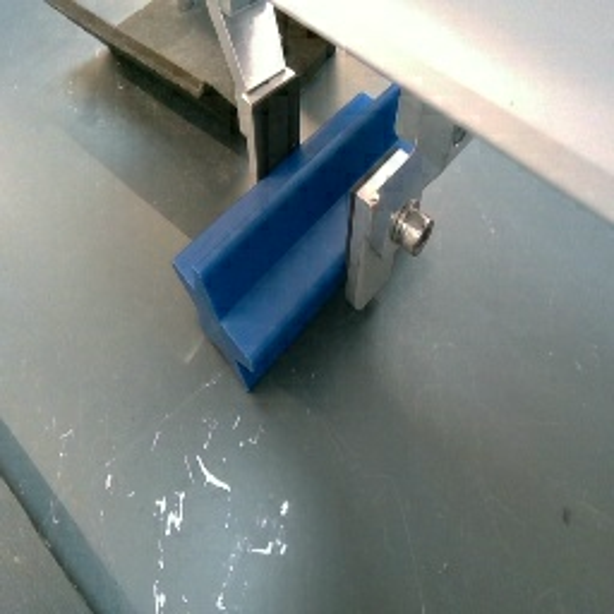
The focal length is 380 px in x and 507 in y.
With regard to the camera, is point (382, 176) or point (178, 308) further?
point (178, 308)

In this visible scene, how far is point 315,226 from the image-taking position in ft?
0.446

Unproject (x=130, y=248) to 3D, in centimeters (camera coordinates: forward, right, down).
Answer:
(16.5, -7.5, -2.0)

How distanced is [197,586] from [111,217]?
0.127 m

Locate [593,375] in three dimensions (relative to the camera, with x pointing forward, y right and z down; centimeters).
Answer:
(13.5, 10.7, 1.9)

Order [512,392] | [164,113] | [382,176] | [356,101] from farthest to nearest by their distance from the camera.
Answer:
[164,113]
[356,101]
[512,392]
[382,176]

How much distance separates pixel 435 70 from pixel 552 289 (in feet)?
0.389

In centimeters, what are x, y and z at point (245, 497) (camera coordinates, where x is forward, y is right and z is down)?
(12.0, -1.7, 4.6)

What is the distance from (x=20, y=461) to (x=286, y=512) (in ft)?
0.302

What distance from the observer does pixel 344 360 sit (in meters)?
0.140

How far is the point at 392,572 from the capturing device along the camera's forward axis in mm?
110

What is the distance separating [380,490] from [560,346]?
8.2cm

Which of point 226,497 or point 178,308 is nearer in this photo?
point 226,497

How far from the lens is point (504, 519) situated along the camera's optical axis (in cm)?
11.6

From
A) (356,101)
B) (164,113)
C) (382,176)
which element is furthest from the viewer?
(164,113)

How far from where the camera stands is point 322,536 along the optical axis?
115mm

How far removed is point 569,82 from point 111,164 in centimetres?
19.3

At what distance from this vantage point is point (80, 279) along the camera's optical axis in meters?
0.159

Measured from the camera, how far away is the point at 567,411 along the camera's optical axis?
130 mm

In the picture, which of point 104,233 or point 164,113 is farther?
point 164,113

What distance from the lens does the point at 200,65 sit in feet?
0.692

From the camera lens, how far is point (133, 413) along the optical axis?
0.133m
